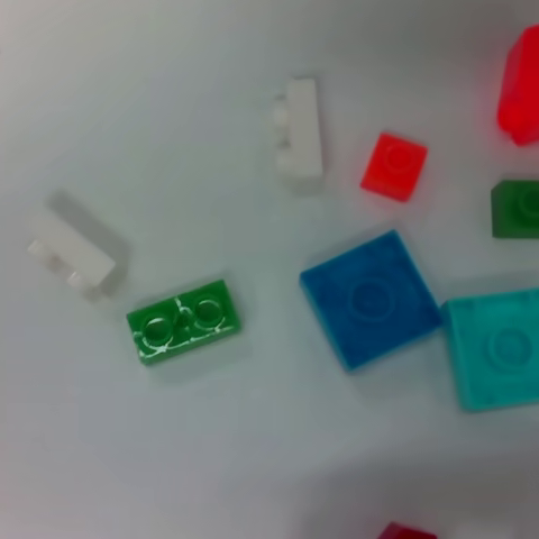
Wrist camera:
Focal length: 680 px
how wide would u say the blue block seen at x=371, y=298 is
32 millimetres wide.
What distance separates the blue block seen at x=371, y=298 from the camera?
Roughly 201 millimetres from the viewpoint.
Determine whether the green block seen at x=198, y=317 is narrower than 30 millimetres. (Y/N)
Y
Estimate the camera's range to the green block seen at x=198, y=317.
Around 201 millimetres.
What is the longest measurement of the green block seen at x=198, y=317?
31 millimetres or so.
